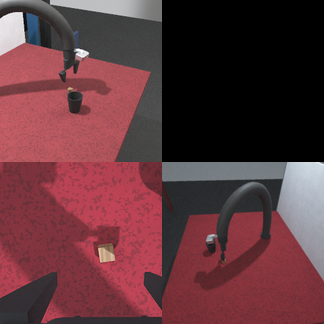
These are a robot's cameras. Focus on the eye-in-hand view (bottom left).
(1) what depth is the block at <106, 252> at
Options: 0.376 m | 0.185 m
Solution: 0.185 m
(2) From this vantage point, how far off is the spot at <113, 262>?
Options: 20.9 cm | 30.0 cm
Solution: 20.9 cm
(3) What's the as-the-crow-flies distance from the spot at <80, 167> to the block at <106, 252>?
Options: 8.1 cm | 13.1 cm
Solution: 13.1 cm
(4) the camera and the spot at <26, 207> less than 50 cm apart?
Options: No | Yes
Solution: Yes
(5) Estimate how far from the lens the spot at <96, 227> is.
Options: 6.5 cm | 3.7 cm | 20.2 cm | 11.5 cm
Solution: 20.2 cm
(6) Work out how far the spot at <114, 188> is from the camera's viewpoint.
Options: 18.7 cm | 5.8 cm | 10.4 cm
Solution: 18.7 cm
